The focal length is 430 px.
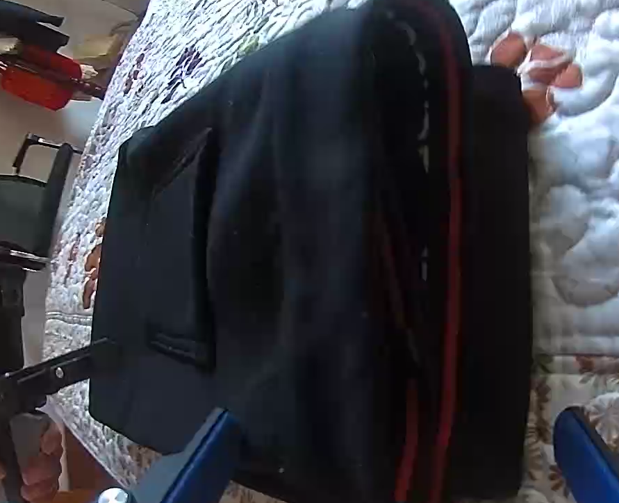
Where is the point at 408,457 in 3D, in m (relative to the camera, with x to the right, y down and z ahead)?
(0.024, 0.054, 0.100)

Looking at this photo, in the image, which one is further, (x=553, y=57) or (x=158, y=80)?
(x=158, y=80)

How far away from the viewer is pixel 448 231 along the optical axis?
120 millimetres

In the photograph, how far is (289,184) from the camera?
0.352 feet

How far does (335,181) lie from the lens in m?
0.097

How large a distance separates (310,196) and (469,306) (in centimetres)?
6.1

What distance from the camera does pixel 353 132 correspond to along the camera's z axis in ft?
0.306

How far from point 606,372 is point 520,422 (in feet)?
0.104

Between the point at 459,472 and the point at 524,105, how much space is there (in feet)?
0.418

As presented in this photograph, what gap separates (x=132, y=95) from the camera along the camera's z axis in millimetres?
578

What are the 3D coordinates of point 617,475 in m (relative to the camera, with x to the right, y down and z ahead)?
(0.063, 0.047, 0.063)

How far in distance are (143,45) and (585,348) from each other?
2.668 feet

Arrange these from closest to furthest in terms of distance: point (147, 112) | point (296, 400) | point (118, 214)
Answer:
point (296, 400) → point (118, 214) → point (147, 112)

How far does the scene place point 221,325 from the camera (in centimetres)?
15.9

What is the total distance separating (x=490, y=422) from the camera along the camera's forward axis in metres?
0.115

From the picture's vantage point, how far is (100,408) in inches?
10.11

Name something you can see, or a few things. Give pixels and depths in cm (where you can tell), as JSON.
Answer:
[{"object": "black chair", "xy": [3, 214]}, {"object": "pants", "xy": [292, 262], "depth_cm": 10.7}]

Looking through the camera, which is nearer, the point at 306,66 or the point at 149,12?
the point at 306,66
